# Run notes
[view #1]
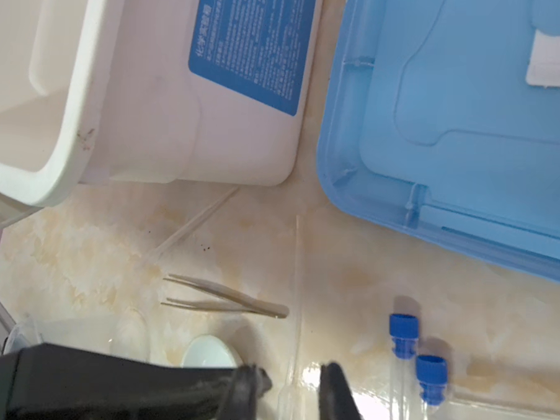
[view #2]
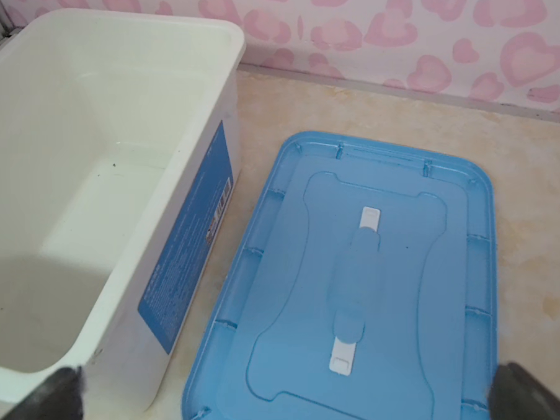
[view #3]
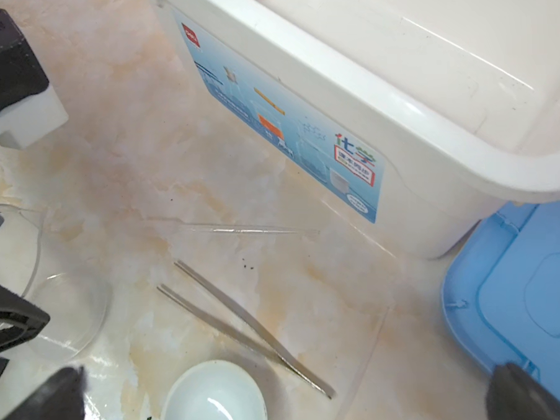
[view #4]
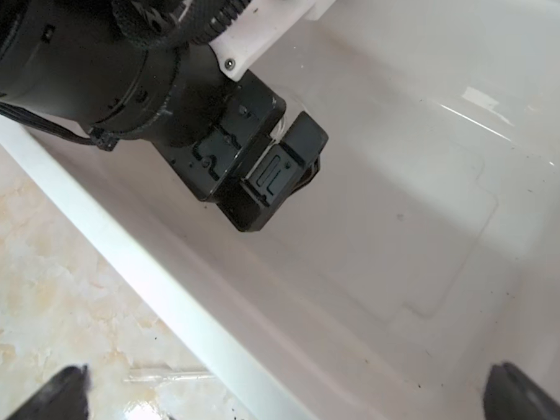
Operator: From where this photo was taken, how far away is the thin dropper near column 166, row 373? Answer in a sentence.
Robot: That's 331 mm.
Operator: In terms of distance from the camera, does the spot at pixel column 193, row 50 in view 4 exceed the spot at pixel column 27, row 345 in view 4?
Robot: no
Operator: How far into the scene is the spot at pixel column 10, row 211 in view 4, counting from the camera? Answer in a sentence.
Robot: It's about 415 mm away.
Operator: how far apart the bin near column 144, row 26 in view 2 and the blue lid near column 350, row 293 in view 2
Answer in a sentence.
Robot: My estimate is 326 mm.
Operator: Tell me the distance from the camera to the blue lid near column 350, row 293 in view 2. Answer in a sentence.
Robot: The depth is 416 mm.
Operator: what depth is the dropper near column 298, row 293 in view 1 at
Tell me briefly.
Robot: Looks like 297 mm.
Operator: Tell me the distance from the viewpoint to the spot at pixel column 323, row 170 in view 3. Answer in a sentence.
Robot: The spot at pixel column 323, row 170 in view 3 sits about 295 mm away.
